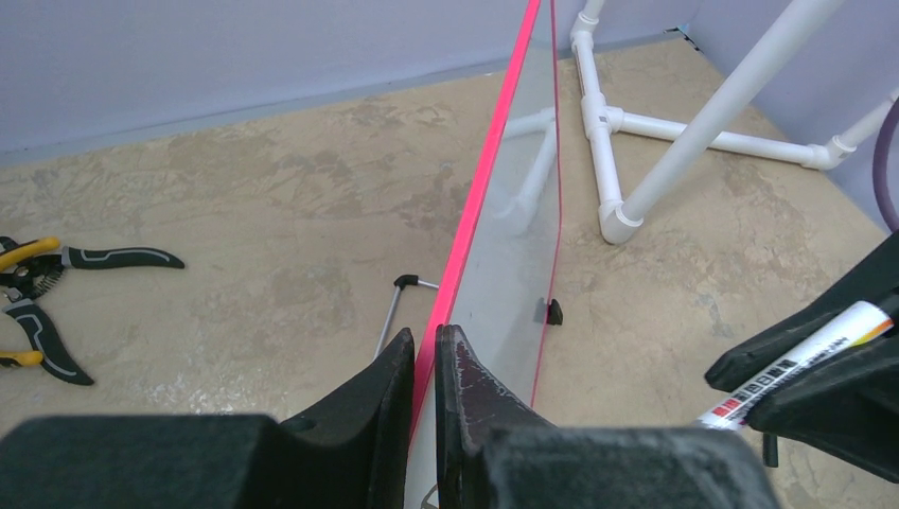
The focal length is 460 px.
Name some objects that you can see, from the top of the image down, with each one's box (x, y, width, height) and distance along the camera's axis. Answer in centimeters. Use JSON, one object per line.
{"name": "white PVC pipe frame", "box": [570, 0, 329, 244], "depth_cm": 49.9}
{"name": "black and yellow pliers", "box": [0, 236, 184, 149], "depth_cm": 39.9}

